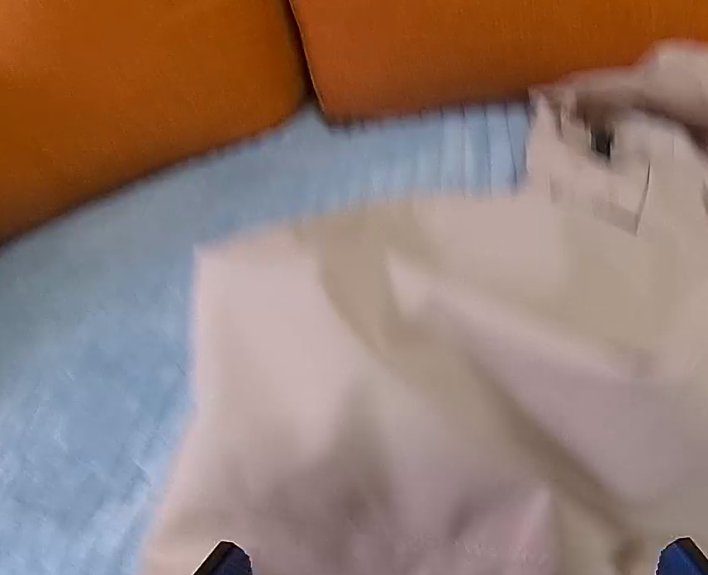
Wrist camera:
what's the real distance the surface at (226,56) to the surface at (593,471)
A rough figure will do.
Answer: The distance is about 41 centimeters.
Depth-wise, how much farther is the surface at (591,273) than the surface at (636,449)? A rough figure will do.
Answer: 6 centimeters.
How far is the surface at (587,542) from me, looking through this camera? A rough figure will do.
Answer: It's roughly 12 centimeters from the lens.
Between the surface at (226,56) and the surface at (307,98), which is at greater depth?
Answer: The surface at (307,98) is the farther one.
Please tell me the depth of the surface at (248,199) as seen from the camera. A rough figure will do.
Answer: Looks like 39 centimeters.
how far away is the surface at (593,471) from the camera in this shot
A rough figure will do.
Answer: The depth is 14 centimeters.
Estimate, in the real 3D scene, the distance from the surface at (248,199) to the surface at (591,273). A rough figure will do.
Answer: It's about 27 centimeters.
